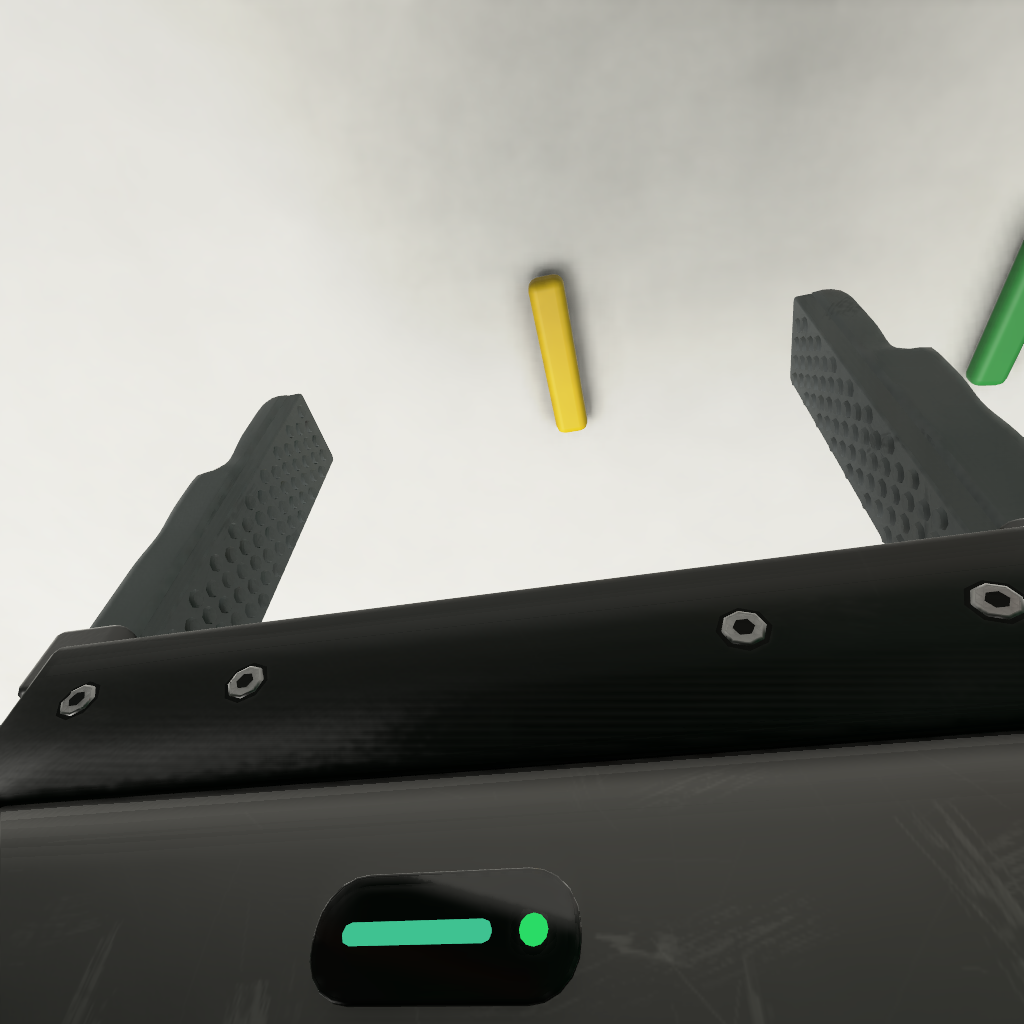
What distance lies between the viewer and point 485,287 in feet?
0.67

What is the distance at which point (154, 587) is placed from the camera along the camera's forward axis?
0.10 m

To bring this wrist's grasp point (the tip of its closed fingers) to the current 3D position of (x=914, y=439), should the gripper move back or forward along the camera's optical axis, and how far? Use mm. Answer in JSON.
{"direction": "back", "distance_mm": 58}

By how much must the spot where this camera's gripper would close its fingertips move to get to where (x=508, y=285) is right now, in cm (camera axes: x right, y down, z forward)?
(-0.7, -4.2, 5.2)

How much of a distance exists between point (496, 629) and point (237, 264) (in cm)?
18.3

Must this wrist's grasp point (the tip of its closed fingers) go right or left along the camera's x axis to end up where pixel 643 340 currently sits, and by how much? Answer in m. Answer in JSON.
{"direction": "right", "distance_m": 0.037}

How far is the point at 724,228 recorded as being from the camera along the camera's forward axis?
7.41 inches

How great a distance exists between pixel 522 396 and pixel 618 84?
0.10 metres

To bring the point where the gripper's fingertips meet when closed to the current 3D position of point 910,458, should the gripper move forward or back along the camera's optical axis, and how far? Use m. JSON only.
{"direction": "back", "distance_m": 0.060}

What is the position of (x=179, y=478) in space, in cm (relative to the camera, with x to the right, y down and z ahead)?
(-13.3, -1.3, 25.8)

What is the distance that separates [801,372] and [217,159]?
167 millimetres

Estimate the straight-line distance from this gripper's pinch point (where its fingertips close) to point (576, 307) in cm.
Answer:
6.8

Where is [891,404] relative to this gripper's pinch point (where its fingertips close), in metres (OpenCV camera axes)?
(0.052, 0.013, -0.051)

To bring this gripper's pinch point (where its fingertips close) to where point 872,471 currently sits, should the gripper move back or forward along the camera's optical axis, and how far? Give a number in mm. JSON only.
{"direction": "back", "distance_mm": 45}

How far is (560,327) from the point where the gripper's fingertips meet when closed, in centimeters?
6.0

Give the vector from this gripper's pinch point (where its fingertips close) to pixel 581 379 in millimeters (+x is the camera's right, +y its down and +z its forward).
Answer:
(18, -16, 72)

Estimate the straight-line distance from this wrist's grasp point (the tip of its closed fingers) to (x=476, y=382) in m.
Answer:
0.08

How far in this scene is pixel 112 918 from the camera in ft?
0.17

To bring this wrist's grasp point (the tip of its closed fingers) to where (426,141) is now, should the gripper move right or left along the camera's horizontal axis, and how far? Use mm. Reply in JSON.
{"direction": "left", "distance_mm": 30}

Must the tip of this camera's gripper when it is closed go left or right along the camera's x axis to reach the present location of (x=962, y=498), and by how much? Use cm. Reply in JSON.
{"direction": "right", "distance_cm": 5.1}
